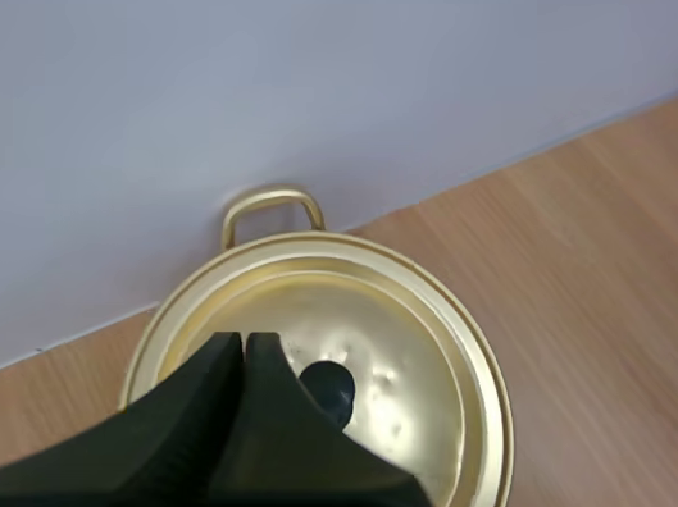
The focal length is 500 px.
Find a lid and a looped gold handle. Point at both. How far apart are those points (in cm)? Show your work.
Lid: at (346, 302), depth ≈ 24.8 cm
Looped gold handle: at (269, 196), depth ≈ 25.0 cm
Gap across the image ≈ 6.5 cm
Depth gap = 25.0 - 24.8 = 0.2 cm
Total distance = sqrt(gap across the image^2 + depth gap^2) = sqrt(6.5^2 + 0.2^2) = 6.5 cm
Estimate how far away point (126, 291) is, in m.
0.279
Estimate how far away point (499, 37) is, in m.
0.240
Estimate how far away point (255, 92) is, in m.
0.194
